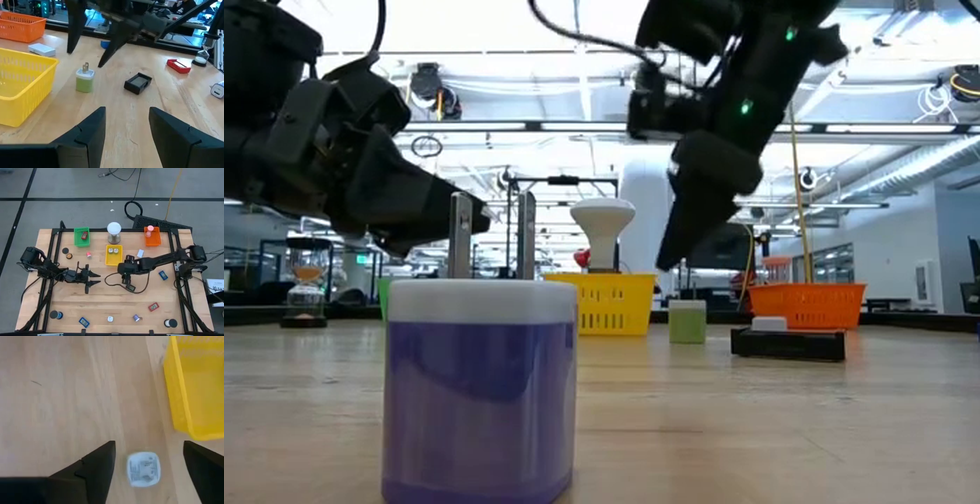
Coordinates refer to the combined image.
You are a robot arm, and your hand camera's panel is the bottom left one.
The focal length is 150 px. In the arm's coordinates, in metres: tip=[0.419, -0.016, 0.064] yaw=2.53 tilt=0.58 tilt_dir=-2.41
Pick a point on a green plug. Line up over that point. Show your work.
Green plug: at (143, 469)
Going straight down, the gripper lands at: (136, 448)
Offset right in the picture: about 0.004 m
Offset up in the picture: about -0.022 m
Picture right, in the arm's axes = (cos(yaw), sin(yaw)) = (cos(2.53), sin(2.53)) = (-0.819, 0.574)
Picture up, in the arm's axes = (-sin(yaw), cos(yaw)) = (-0.574, -0.819)
Move = offset right * picture right + offset up * picture up = 0.004 * (-0.819, 0.574) + (-0.022) * (-0.574, -0.819) = (0.009, 0.020) m
Goal = tip + move = (0.419, -0.016) + (0.009, 0.020) = (0.428, 0.004) m
Length of the move = sqrt(0.009^2 + 0.020^2) = 0.022 m
Already lined up (within 0.02 m)? 0.022 >= 0.02, so no
